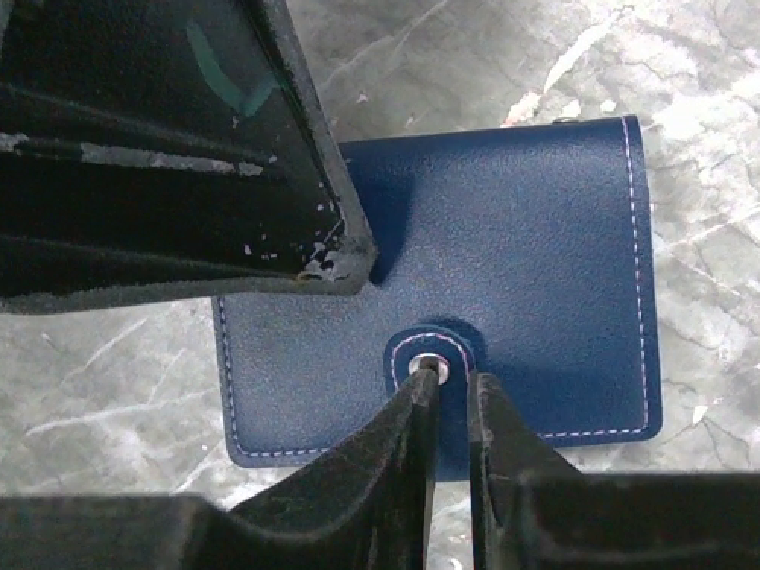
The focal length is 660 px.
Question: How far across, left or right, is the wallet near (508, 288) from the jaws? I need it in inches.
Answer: 0.5 right

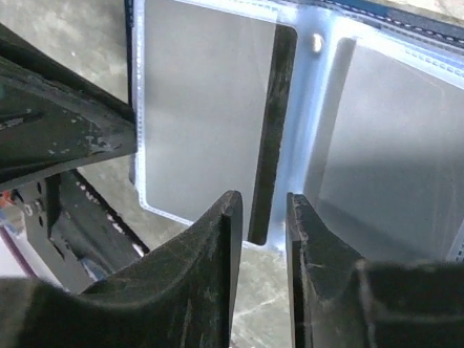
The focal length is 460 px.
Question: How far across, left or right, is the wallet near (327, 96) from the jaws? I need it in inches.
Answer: 0.8 right

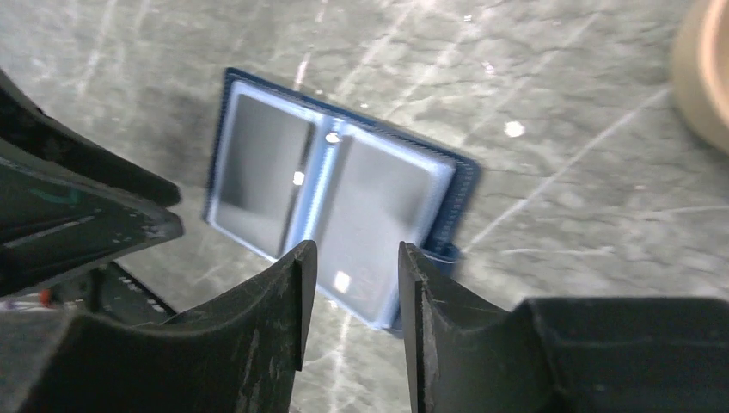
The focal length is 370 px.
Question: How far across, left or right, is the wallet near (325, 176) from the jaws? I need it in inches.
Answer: 0.8 left

